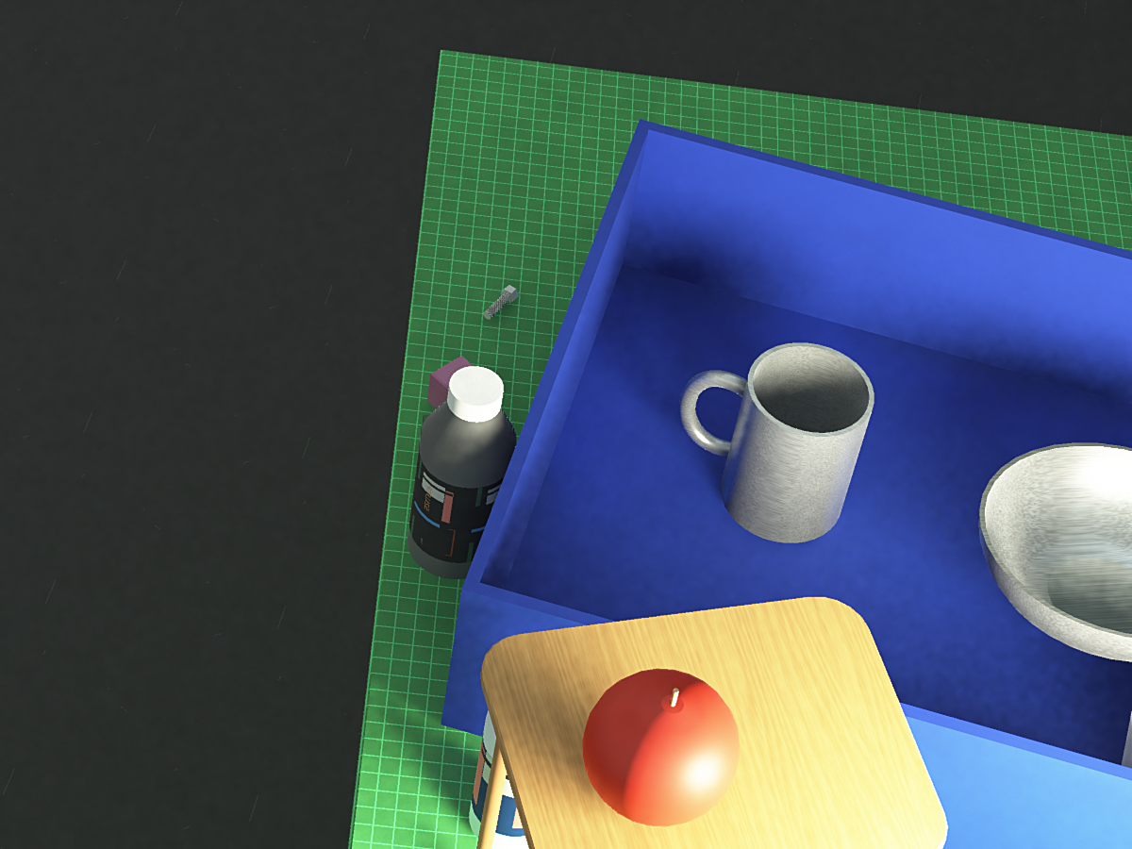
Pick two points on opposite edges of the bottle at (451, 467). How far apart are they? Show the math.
Actual size ≈ 4.9 cm
Opposite edges: (418, 455), (499, 486)
Size in pixels = √((499 - 418)² + (486 - 455)²) = 87 px
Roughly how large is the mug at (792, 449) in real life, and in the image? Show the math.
Actual size ≈ 11.8 cm
Opposite edges: (760, 356), (822, 535)
Size in pixels = √((822 - 760)² + (535 - 356)²) = 189 px
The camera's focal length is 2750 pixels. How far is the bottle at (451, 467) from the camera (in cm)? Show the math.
Distance from the camera = focal length × actual size / size in pixels = 2750 × 4.9 / 87 = 154.9 cm
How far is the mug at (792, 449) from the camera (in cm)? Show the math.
Distance from the camera = focal length × actual size / size in pixels = 2750 × 11.8 / 189 = 171.7 cm
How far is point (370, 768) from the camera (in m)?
1.500
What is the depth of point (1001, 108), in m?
3.258
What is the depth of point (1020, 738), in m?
1.418
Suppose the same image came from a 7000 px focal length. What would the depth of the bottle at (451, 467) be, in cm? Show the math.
Distance from the camera = focal length × actual size / size in pixels = 7000 × 4.9 / 87 = 394.3 cm
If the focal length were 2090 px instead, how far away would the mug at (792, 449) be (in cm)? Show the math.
Distance from the camera = focal length × actual size / size in pixels = 2090 × 11.8 / 189 = 130.5 cm
